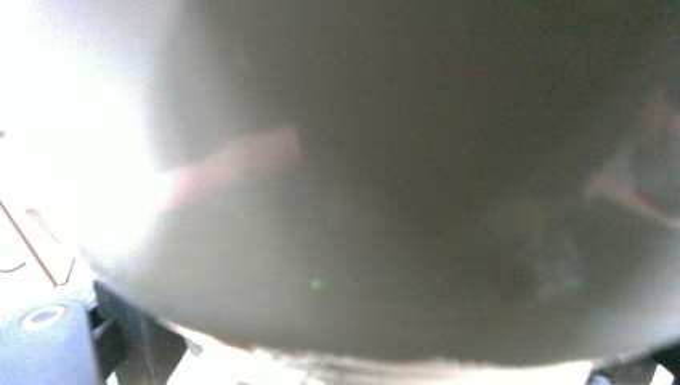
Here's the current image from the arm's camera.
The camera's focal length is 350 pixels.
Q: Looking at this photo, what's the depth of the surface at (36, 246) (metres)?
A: 1.216
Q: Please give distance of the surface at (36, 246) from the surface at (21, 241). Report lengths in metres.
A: 0.043
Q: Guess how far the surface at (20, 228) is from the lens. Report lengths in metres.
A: 1.166
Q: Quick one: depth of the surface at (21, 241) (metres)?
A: 1.185
